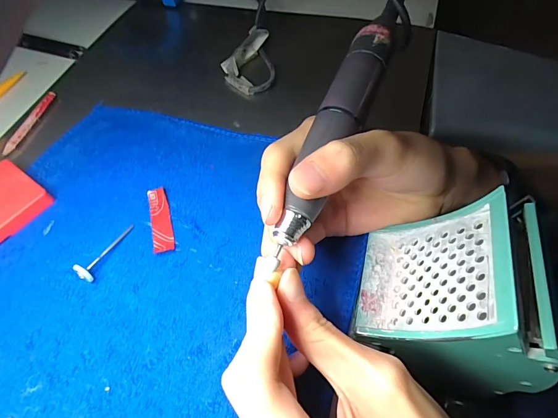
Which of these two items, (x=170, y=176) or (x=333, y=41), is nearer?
(x=170, y=176)

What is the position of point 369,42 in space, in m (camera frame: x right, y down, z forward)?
(0.053, -0.098, 0.208)

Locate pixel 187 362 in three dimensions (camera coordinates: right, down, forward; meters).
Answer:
(-0.054, 0.090, 0.209)

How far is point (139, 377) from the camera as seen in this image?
0.673 ft

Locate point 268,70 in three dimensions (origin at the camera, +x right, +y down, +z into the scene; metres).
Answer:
(-0.010, -0.134, 0.344)

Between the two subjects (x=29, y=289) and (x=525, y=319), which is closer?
(x=525, y=319)

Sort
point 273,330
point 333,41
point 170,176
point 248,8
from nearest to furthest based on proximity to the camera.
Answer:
point 273,330
point 170,176
point 333,41
point 248,8

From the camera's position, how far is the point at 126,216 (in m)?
0.264

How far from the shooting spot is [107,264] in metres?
0.245

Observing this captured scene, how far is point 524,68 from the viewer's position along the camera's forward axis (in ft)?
1.205

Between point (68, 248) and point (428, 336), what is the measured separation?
0.788 ft

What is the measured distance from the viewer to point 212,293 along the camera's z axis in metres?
0.230

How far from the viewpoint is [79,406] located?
198mm

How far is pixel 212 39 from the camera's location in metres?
0.396

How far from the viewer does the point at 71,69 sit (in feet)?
1.261

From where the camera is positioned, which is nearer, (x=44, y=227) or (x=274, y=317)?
(x=274, y=317)

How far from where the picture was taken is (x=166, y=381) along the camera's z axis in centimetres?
20.3

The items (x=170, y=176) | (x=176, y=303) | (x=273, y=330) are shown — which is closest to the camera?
(x=273, y=330)

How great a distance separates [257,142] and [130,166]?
0.106m

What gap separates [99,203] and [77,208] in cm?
1.7

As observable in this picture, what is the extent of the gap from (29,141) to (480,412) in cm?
43.9

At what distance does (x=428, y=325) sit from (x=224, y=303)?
120 mm
